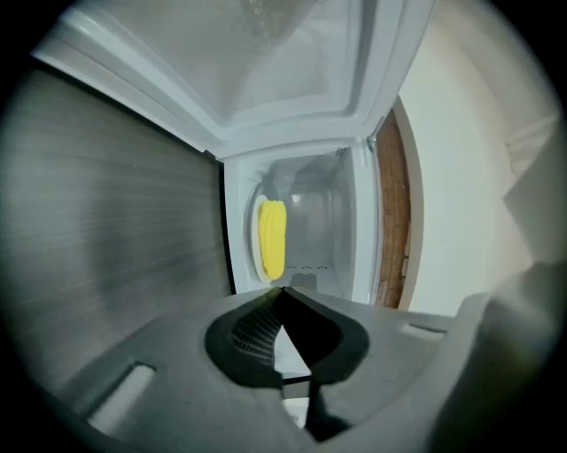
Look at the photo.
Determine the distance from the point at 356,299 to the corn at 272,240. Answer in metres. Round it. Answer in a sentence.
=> A string stretched from the point at 356,299 to the corn at 272,240 would measure 0.17 meters.
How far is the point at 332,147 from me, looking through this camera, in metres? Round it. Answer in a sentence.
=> The point at 332,147 is at a depth of 0.17 meters.
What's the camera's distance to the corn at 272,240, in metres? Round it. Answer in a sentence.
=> Relative to the camera, the corn at 272,240 sits at a depth of 0.24 meters.
